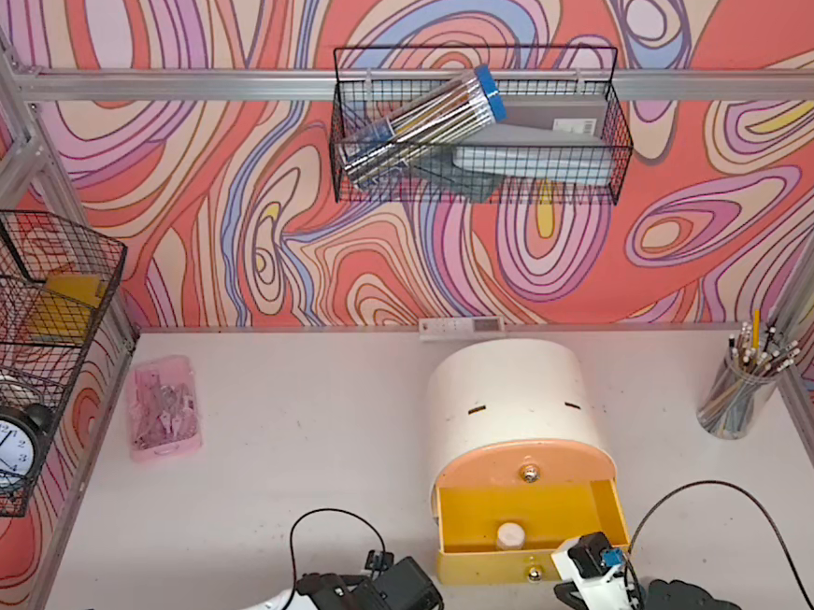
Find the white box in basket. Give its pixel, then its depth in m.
(535, 139), 0.901 m
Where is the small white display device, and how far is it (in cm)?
(428, 330), 121.4 cm
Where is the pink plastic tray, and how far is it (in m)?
(165, 424), 1.073 m
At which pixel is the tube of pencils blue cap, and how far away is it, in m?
(397, 139), 0.815 m
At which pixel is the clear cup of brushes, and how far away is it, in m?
(740, 390), 1.004 m
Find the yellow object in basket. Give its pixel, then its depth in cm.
(64, 310), 79.6 cm
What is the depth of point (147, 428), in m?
1.07
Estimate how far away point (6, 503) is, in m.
0.69
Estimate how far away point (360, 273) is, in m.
1.18
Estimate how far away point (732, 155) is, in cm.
102.3
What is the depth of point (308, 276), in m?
1.18
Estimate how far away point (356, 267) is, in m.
1.17
